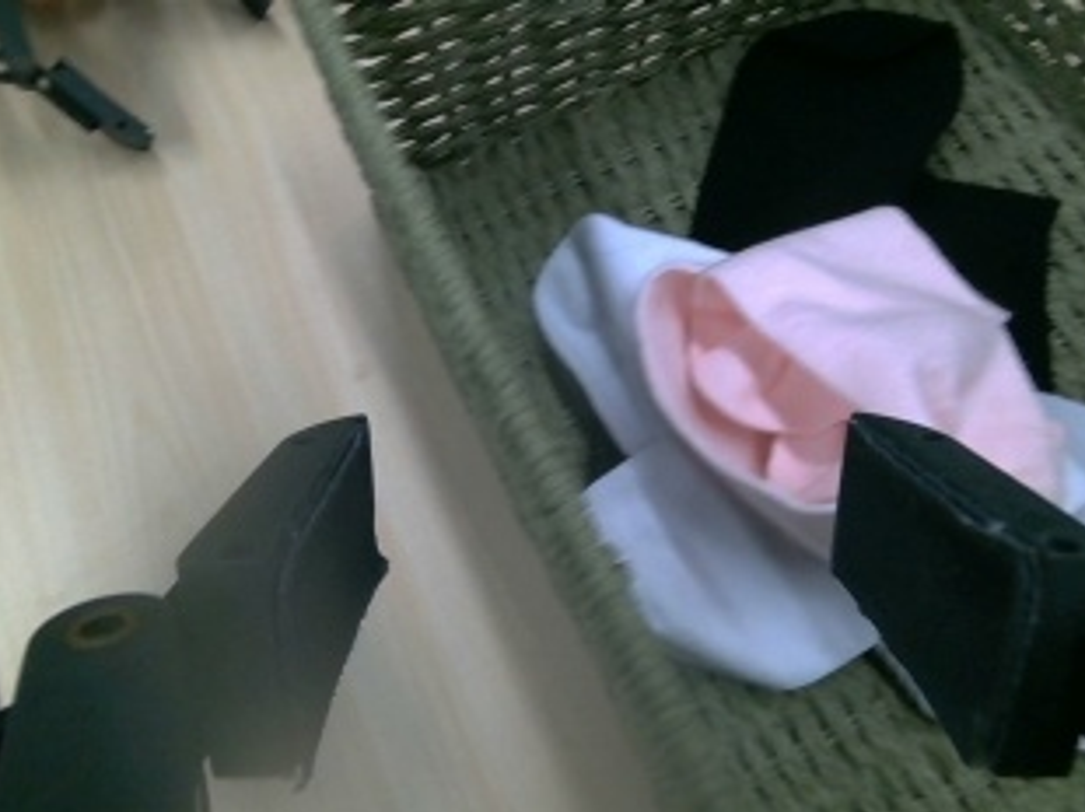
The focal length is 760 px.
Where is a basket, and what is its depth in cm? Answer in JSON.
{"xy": [530, 106], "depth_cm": 28.4}
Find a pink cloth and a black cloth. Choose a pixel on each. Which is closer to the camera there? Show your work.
Pink cloth: pixel (834, 323), depth ~ 19.6 cm
Black cloth: pixel (845, 89), depth ~ 27.7 cm
Compare the depths: 19.6 < 27.7
Closer: pink cloth
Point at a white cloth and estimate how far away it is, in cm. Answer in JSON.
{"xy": [747, 607], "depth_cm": 21.4}
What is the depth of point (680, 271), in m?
0.21
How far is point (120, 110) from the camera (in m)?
0.29
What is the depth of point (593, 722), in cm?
23.1
